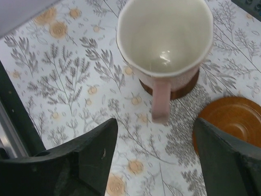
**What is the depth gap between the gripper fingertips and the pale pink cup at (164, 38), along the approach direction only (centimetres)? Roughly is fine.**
11 centimetres.

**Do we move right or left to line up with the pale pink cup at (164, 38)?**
Right.

